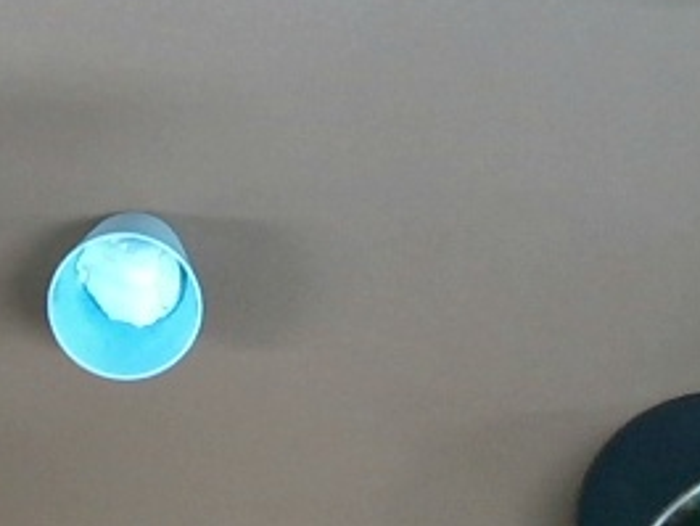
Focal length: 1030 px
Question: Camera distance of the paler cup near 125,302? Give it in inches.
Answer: 21.7 in.

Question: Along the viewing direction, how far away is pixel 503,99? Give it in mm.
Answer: Approximately 571 mm.

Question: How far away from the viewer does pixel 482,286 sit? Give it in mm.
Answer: About 603 mm.

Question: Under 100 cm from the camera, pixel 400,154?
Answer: yes

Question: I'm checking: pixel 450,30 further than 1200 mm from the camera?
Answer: no

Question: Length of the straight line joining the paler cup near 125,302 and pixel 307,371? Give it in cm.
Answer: 11.8 cm or so.

